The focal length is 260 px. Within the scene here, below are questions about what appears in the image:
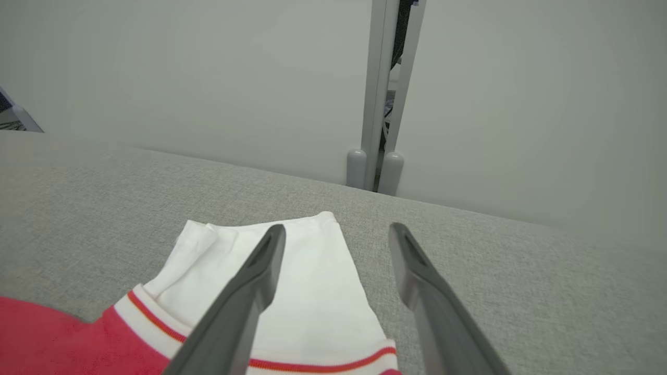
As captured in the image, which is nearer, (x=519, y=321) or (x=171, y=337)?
(x=171, y=337)

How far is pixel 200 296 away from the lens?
0.536 feet

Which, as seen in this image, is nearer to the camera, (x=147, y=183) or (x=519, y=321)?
(x=519, y=321)

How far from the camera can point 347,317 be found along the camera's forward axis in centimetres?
16.6

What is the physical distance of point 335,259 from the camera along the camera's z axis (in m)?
0.20

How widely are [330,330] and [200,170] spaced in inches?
8.68

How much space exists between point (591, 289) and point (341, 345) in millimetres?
211

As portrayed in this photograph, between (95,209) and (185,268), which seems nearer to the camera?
(185,268)

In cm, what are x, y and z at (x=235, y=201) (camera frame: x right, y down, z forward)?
(-9.3, 1.3, 24.6)

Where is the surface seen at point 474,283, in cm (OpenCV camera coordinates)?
(10.8, 7.3, 19.8)

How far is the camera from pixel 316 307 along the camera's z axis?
0.17 meters

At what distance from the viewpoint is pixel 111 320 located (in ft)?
0.48

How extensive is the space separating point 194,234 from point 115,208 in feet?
0.35

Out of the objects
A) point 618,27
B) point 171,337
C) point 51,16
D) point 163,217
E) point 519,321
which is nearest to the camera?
point 171,337

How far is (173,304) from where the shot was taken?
0.16 meters

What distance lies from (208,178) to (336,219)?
0.14 m

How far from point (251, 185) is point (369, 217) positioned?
4.94 inches

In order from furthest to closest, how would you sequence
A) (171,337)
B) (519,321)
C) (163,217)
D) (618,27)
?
1. (618,27)
2. (163,217)
3. (519,321)
4. (171,337)

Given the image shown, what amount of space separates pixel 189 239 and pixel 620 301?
33.6cm

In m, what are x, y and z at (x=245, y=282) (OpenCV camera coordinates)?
(-0.026, 0.028, 0.077)

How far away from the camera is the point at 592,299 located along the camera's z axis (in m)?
0.20

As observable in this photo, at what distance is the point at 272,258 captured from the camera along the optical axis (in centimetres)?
8.6

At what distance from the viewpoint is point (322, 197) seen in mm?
266
